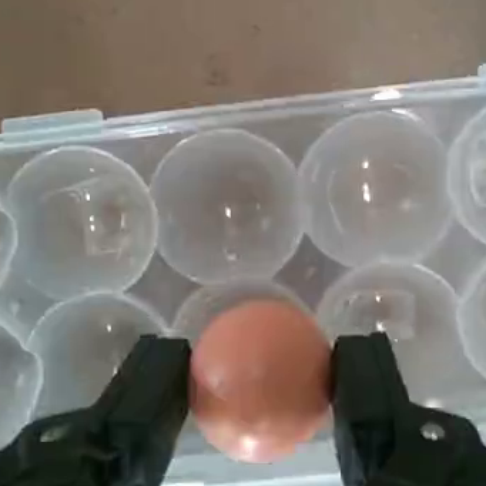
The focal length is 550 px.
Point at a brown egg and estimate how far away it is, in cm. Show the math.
Pixel: (261, 357)
Endpoints: (260, 301), (260, 462)
Size in the image = 462 - 301 = 161 px
True size ~ 3.7 cm
Distance = focal length * true size / size in the image = 550 * 3.7 / 161 = 12.6 cm
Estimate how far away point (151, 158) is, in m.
0.173
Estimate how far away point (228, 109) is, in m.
0.169
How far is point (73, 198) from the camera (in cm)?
18.8
